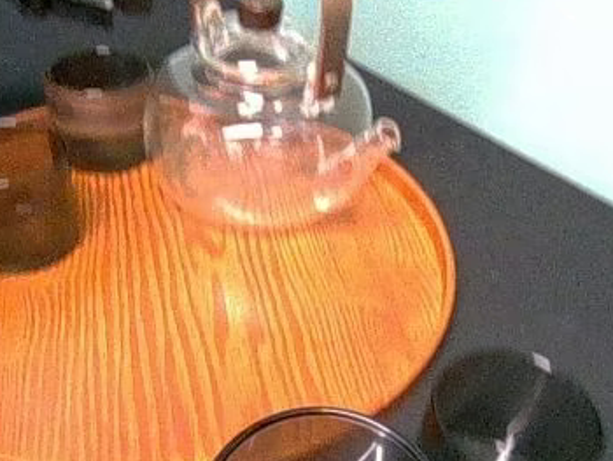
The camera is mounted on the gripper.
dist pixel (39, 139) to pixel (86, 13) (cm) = 7.9
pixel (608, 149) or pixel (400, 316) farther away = pixel (608, 149)
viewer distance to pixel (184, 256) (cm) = 39.9
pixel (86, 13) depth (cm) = 41.1
